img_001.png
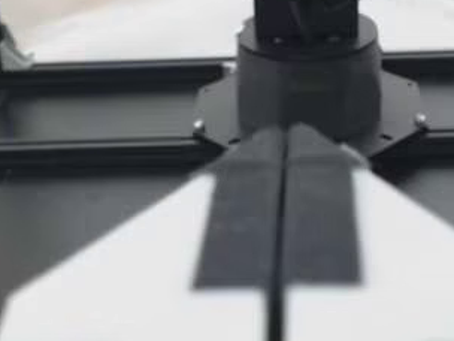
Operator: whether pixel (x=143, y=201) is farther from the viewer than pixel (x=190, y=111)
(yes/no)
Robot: no
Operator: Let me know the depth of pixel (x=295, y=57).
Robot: From the lens, pixel (x=295, y=57) is about 77.4 centimeters away.
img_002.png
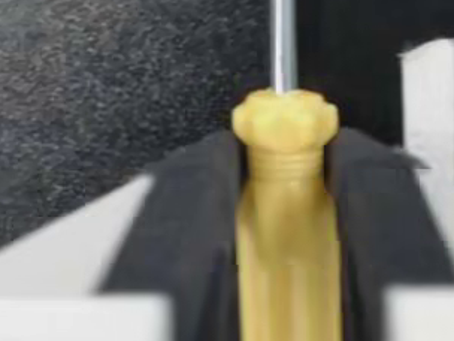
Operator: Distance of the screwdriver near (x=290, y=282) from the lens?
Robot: Measured from the camera, the screwdriver near (x=290, y=282) is 13.1 centimeters away.
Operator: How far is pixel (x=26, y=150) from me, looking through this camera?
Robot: The z-distance from the camera to pixel (x=26, y=150) is 17.3 centimeters.
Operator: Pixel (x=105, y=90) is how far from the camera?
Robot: Pixel (x=105, y=90) has a depth from the camera of 16.9 centimeters.
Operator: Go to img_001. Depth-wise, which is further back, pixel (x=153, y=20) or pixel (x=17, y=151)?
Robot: Of pixel (x=153, y=20) and pixel (x=17, y=151), the more distant from the viewpoint is pixel (x=153, y=20).
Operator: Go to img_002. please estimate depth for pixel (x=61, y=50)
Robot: From the lens, pixel (x=61, y=50) is about 16.8 centimeters away.
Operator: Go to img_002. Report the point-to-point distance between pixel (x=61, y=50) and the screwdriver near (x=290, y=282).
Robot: Going straight from pixel (x=61, y=50) to the screwdriver near (x=290, y=282) covers 6.4 centimeters.
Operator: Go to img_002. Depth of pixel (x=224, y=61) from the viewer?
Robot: Pixel (x=224, y=61) lies at roughly 16.6 centimeters from the camera.
